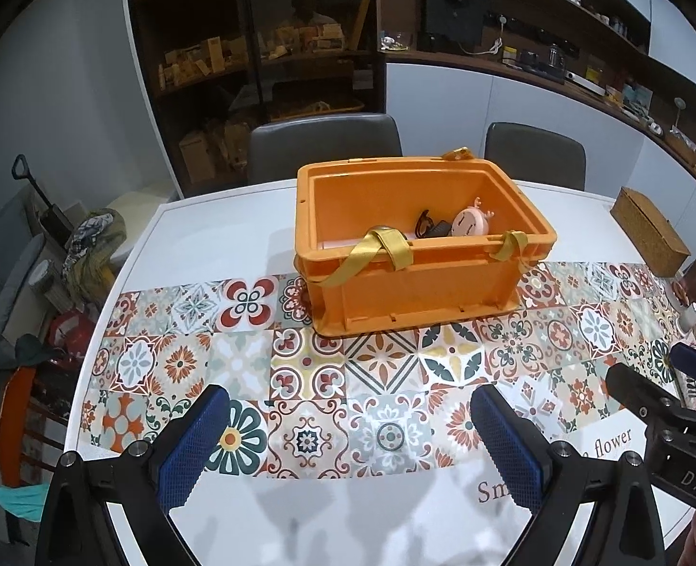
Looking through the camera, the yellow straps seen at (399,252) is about 260 mm away.
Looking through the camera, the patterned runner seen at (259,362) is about 353 mm away.
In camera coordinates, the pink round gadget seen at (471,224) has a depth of 413 mm.
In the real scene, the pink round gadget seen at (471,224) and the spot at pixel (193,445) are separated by 437 mm, point to point.
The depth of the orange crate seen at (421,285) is 326 mm.
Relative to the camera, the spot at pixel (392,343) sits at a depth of 364 mm.
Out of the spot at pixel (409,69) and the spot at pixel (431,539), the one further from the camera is the spot at pixel (409,69).
